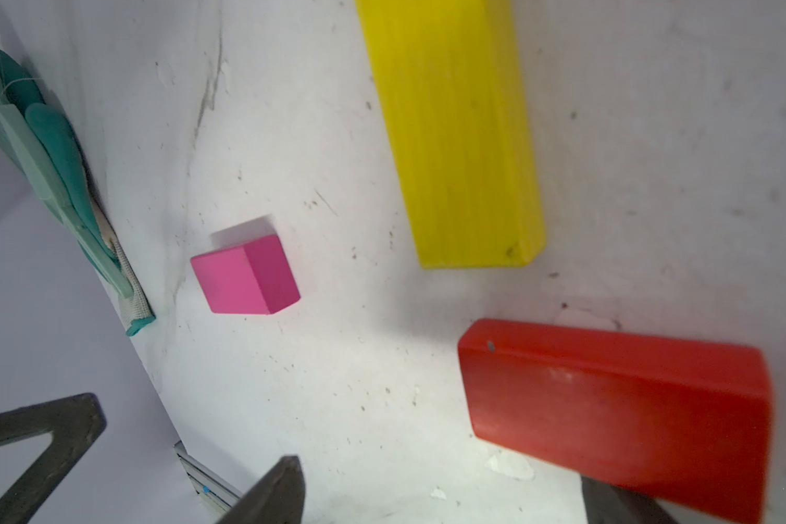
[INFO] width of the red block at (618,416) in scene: 32mm
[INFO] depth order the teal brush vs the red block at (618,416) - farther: The teal brush
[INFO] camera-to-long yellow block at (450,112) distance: 69mm
